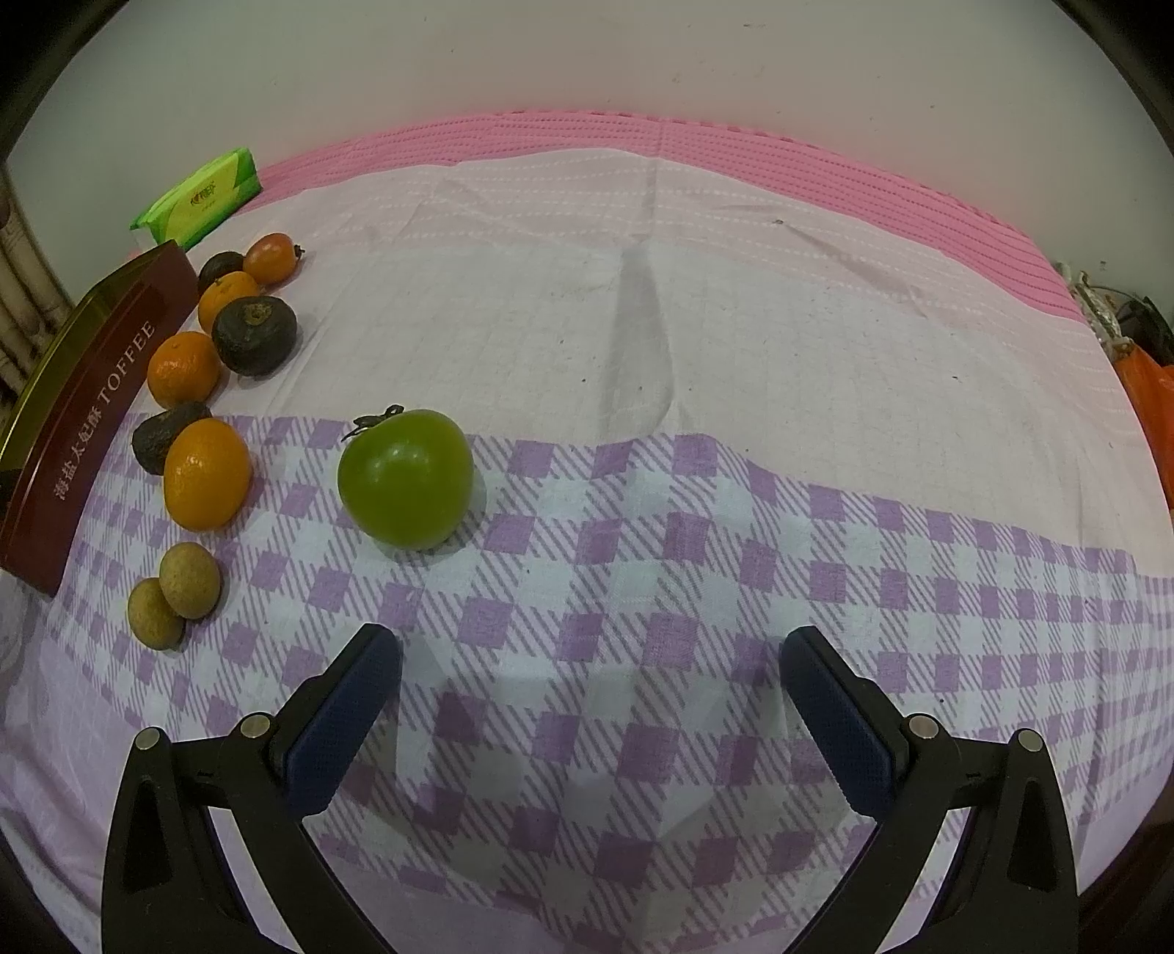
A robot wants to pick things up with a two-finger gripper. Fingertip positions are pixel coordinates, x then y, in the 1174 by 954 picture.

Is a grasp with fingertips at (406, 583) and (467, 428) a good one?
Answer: Yes

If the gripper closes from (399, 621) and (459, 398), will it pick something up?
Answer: Yes

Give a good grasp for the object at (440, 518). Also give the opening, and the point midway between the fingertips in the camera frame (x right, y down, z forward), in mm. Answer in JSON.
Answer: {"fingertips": [[332, 496], [517, 499]], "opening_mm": 58, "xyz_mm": [-49, -1, 120]}

